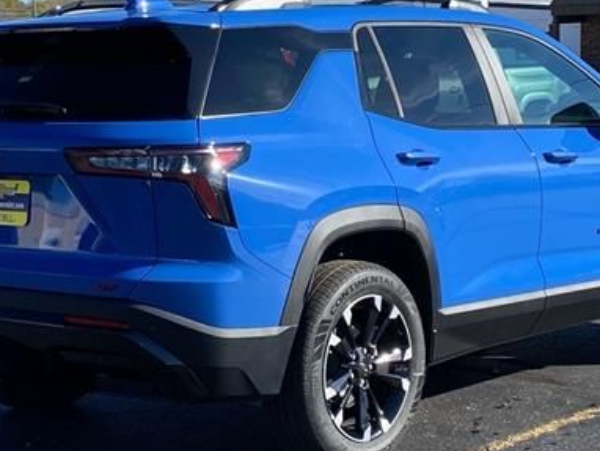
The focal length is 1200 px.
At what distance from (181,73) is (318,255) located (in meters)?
0.84

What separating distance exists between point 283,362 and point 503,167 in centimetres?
149

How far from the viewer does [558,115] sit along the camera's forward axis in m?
5.77

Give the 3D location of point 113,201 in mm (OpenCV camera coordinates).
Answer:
(-664, -84, 4264)

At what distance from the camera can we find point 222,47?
445cm

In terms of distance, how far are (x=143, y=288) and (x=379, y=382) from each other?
1209 millimetres

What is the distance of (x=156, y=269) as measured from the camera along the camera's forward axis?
13.8 feet

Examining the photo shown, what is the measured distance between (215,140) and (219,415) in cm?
194

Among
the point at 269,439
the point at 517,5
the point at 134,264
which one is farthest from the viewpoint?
the point at 517,5

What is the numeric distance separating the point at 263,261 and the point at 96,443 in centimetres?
156

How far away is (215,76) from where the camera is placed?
173 inches

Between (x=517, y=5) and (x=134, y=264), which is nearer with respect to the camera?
(x=134, y=264)

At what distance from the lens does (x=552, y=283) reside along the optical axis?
18.2 ft

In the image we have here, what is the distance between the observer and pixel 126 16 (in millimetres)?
4547

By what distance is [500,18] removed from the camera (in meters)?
5.73

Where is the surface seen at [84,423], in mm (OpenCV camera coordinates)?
(-1024, 938, 5671)

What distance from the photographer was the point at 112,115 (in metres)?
4.37

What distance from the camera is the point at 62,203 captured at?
4.37 meters

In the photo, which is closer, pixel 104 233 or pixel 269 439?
pixel 104 233

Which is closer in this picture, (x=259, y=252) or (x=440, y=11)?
(x=259, y=252)

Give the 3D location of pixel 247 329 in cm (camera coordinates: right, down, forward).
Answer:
(-19, 37, 426)

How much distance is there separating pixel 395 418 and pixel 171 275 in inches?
49.3

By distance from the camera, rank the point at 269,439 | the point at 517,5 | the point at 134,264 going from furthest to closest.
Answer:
1. the point at 517,5
2. the point at 269,439
3. the point at 134,264
